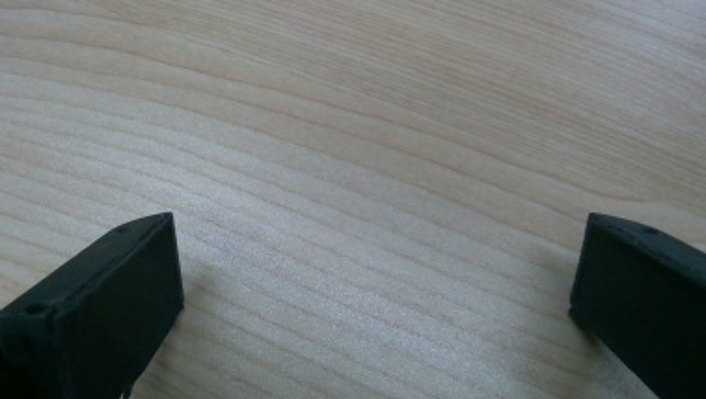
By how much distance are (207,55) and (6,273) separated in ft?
0.273

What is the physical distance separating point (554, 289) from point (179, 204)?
97 mm

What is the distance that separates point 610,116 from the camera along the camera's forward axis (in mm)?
123

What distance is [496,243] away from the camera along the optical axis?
4.08 inches

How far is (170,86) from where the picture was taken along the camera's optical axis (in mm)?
124

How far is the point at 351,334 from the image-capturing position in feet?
0.303

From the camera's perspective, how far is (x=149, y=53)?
131mm

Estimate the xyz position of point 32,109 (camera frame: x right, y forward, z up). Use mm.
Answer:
(-98, 119, 28)

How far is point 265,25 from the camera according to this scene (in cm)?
13.8

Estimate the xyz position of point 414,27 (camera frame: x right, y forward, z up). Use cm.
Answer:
(2.1, 13.9, 5.9)

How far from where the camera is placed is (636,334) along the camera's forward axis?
7.3 cm

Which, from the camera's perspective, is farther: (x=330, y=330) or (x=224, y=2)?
(x=224, y=2)

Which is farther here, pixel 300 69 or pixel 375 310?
pixel 300 69

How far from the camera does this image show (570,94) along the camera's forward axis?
127 mm

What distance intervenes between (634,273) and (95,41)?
16.3cm

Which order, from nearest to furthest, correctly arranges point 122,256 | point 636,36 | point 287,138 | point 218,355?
point 122,256
point 218,355
point 287,138
point 636,36

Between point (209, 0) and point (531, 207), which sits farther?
point (209, 0)

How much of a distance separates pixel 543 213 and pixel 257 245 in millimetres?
75

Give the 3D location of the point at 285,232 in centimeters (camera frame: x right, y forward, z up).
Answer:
(-1.7, 10.4, -0.8)

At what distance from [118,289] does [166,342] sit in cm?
3.7

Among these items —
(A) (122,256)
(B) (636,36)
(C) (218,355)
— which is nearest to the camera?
(A) (122,256)

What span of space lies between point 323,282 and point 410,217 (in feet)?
0.093

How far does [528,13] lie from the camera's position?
143mm
